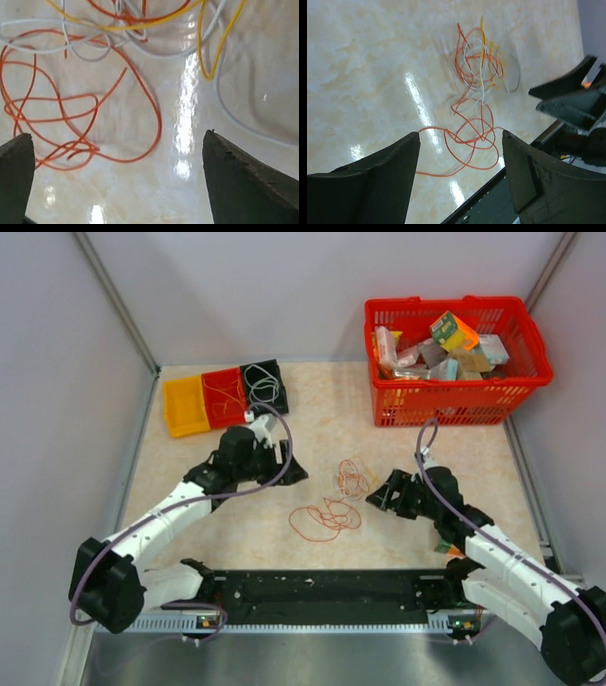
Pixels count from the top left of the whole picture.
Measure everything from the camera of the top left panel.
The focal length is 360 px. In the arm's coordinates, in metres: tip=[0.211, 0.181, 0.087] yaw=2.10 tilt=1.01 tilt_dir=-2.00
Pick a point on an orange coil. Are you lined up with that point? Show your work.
Orange coil: pixel (157, 121)
Spot straight below the gripper: (210, 116)
Offset right in the picture ≈ -0.038 m
Offset up in the picture ≈ -0.008 m
Picture right, in the arm's axes = (cos(yaw), sin(yaw)) = (cos(2.10), sin(2.10)) = (-0.505, 0.863)
Picture up, in the arm's axes = (-sin(yaw), cos(yaw)) = (-0.863, -0.505)
Move = offset right × picture right + offset up × picture up = -0.038 × (-0.505, 0.863) + (-0.008) × (-0.863, -0.505) = (0.026, -0.029) m
Target = tip + move = (0.211, 0.181) + (0.026, -0.029) = (0.237, 0.152) m
Length of the move = √(0.026² + (-0.029)²) = 0.039 m
Lined up (within 0.02 m)? 0.039 ≥ 0.02, so no
